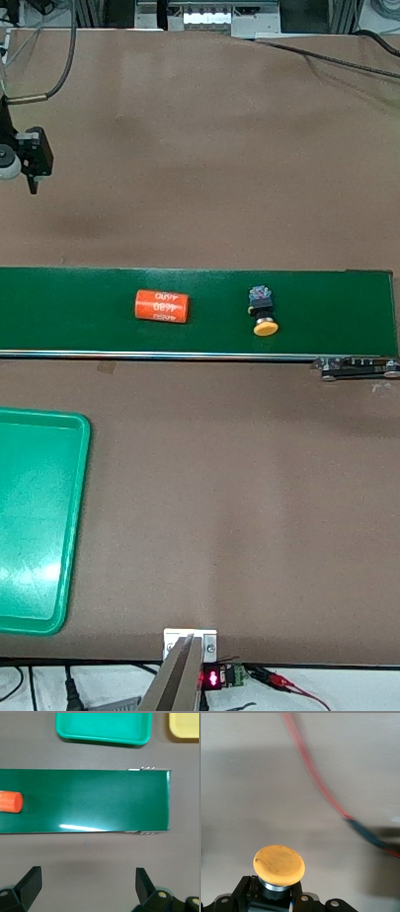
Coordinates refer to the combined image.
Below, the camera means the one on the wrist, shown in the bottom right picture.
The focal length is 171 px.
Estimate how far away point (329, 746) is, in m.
0.175
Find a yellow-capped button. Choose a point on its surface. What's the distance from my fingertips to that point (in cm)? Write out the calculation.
Where the fingertips would meet: pixel (270, 885), depth ≈ 16.4 cm
Yellow-capped button: pixel (279, 865), depth ≈ 12.3 cm
Ahead = object depth - fingertip depth = 12.3 - 16.4 = -4.1 cm
Right of the fingertips ≈ 0.9 cm
Down from the fingertips ≈ -3.0 cm
Total distance = √(ahead² + right² + down²) = √((-4.1)² + 0.9² + (-3.0)²) = 5.2 cm
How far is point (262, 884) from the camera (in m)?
0.128
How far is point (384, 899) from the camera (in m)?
0.247
